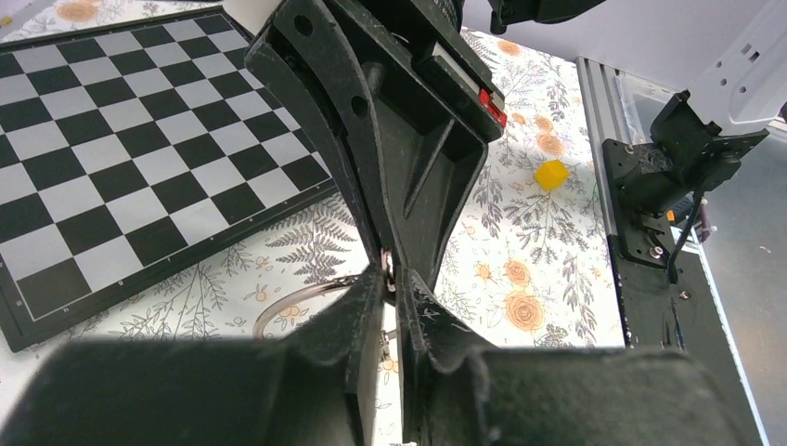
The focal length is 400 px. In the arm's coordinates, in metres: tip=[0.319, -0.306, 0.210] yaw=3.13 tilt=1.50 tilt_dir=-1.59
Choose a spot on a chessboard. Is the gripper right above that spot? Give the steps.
Chessboard: at (160, 158)
Going straight down, the gripper lands at: (340, 393)
Gap right in the picture ≈ -0.182 m
Gap up in the picture ≈ 0.188 m
Picture right, in the arm's axes = (cos(yaw), sin(yaw)) = (cos(3.13), sin(3.13)) = (-1.000, 0.012)
Picture up, in the arm's axes = (-sin(yaw), cos(yaw)) = (-0.012, -1.000)
Move = gap right * picture right + gap up * picture up = -0.182 * (-1.000, 0.012) + 0.188 * (-0.012, -1.000) = (0.180, -0.190) m
Target = tip + move = (0.319, -0.306) + (0.180, -0.190) = (0.499, -0.496) m
Length of the move = sqrt(0.180^2 + (-0.190)^2) = 0.262 m
Lined up (within 0.02 m)? 0.262 >= 0.02, so no
